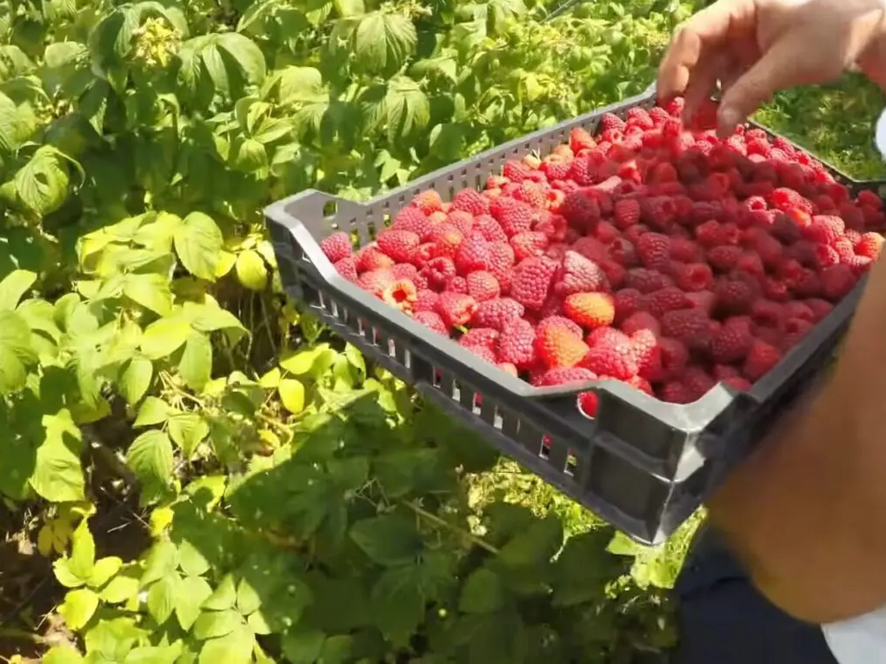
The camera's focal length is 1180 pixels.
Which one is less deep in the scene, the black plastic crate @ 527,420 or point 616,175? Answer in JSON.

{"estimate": "black plastic crate @ 527,420"}

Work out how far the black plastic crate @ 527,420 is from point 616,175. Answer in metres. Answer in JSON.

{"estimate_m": 0.385}

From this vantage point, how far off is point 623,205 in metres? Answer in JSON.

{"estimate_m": 0.983}

